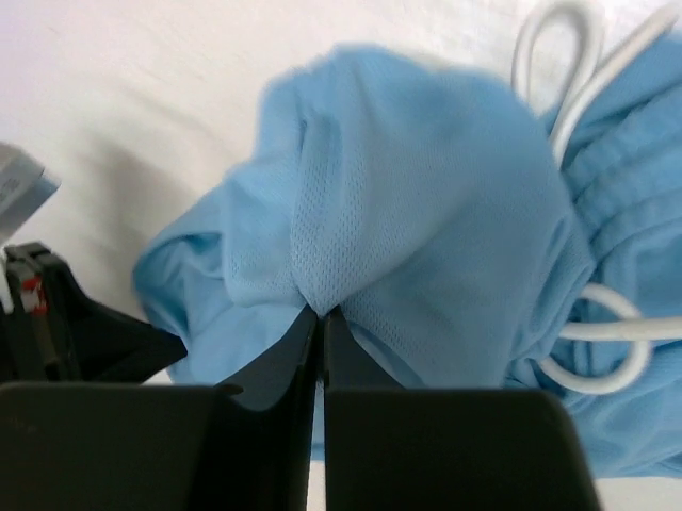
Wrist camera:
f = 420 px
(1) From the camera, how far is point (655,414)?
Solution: Estimated at 0.172 m.
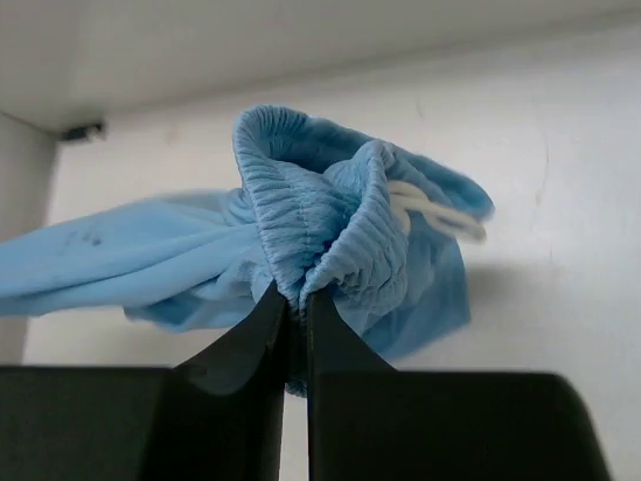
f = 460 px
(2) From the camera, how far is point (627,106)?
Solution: Estimated at 0.446 m.
